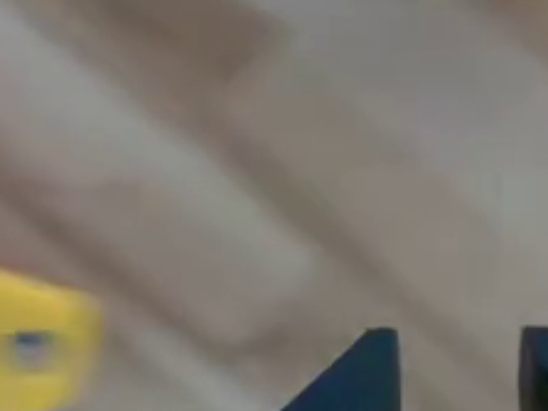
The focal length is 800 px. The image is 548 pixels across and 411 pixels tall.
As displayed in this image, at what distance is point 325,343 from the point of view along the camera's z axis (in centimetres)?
23.6

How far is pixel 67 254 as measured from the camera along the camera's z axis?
0.232 metres

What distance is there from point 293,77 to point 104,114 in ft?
0.177

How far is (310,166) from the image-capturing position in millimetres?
235

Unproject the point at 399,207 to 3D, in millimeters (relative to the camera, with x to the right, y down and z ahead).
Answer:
(38, 1, 237)

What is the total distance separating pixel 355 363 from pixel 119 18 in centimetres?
16.6

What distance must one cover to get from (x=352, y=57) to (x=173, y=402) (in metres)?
0.112

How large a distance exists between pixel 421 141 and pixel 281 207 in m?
0.046

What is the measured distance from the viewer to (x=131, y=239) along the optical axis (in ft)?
0.763

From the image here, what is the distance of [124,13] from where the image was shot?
0.761 ft

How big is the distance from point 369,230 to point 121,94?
80 mm

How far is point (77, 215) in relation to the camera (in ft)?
0.760

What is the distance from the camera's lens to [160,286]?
0.765 ft

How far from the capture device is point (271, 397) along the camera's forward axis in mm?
235

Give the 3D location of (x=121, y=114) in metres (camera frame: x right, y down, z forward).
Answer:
(-0.041, -0.025, 0.232)

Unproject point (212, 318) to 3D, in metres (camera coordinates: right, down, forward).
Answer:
(-0.017, 0.033, 0.234)

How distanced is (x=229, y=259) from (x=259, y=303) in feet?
0.051

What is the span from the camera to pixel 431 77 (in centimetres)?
23.7
